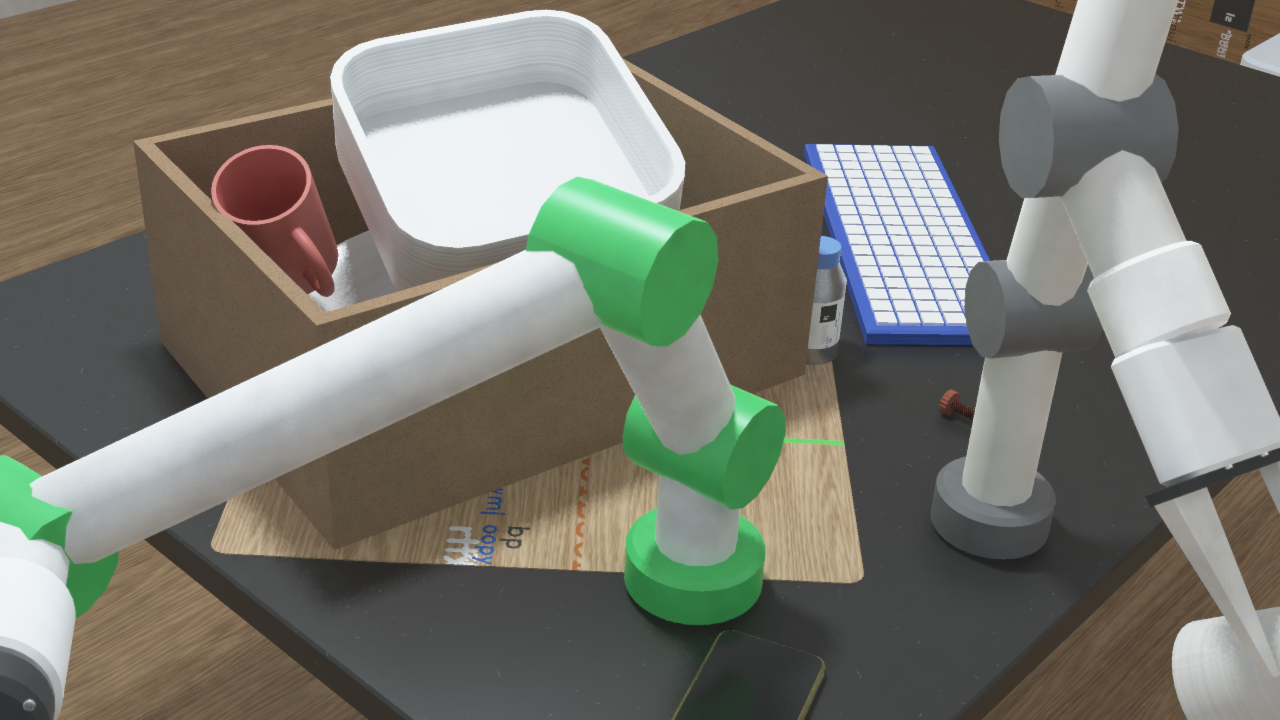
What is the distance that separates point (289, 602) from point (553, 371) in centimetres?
23.0

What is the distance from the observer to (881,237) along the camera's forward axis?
139.2cm

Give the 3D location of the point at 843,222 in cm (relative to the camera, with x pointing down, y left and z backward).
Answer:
(-12.3, -18.2, -141.3)

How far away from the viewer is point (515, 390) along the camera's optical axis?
1.052m

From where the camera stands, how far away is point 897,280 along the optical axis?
4.354ft

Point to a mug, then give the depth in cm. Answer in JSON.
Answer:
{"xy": [269, 195], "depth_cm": 111.5}

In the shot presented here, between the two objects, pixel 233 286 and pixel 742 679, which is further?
pixel 233 286

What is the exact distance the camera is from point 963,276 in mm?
1338

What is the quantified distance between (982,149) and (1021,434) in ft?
2.156

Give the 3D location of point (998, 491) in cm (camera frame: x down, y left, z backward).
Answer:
(8.6, -23.4, -103.1)

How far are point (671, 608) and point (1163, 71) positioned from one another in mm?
1126

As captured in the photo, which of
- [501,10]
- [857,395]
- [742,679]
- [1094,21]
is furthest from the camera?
[501,10]

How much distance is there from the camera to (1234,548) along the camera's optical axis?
2137 millimetres

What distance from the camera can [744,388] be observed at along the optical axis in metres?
1.191

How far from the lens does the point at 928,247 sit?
1380mm

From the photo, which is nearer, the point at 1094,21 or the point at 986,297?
the point at 1094,21

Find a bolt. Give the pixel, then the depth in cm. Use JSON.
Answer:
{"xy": [954, 404], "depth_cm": 118.0}

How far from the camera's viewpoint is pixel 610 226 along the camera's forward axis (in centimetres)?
77.3

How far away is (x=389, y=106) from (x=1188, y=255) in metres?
0.653
